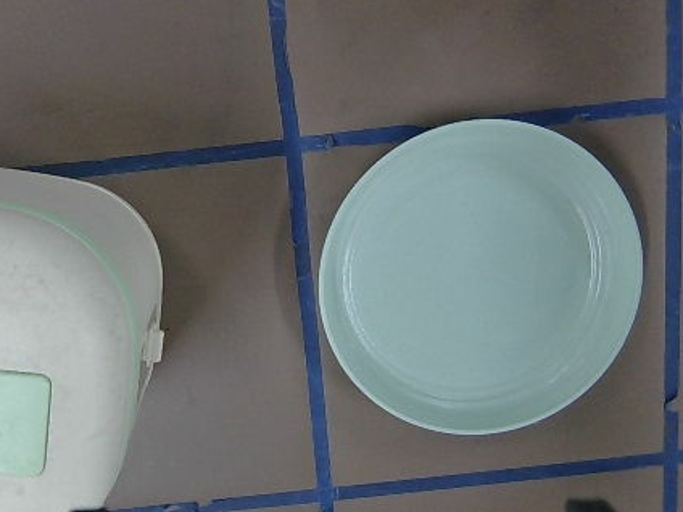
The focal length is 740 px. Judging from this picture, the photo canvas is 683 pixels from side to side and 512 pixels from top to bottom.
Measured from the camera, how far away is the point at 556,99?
47.4cm

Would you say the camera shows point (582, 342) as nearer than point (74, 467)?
No

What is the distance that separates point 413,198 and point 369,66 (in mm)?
86

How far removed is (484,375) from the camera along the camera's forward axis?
1.643 ft

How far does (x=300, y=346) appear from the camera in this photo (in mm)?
494

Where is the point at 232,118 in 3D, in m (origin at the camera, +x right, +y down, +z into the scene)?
(-0.068, -0.086, 0.458)

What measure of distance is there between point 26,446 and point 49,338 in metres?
0.05

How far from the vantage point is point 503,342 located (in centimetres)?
49.7

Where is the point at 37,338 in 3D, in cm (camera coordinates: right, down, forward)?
(-12.2, 3.3, 29.1)

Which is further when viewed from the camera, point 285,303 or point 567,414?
point 567,414

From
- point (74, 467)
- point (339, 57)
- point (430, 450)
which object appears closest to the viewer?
point (74, 467)

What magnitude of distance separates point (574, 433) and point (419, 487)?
0.11 meters

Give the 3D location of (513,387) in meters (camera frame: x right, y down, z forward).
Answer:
(0.113, 0.087, 0.503)

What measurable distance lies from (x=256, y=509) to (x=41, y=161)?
27.6cm

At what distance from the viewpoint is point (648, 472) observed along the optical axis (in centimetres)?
53.7

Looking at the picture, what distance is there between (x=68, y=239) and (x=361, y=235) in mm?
208

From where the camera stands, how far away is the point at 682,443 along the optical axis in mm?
535

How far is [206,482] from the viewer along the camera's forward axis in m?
0.51

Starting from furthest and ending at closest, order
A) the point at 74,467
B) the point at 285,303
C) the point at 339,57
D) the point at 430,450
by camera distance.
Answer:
the point at 430,450 > the point at 285,303 > the point at 339,57 > the point at 74,467

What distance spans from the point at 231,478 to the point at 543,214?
27.2cm

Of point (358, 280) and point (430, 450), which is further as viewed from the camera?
point (430, 450)

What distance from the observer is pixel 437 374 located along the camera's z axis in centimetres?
49.7

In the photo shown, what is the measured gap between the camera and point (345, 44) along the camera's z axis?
1.493ft
